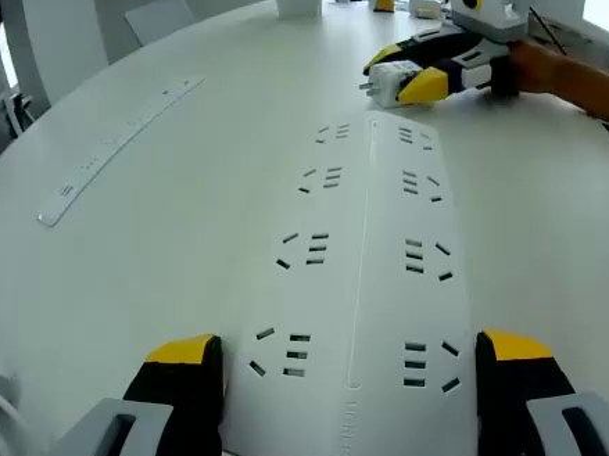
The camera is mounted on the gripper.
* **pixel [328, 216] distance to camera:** 12.3 cm.
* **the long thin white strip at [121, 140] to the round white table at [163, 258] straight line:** 20.3 cm.
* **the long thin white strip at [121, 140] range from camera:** 27.8 cm.
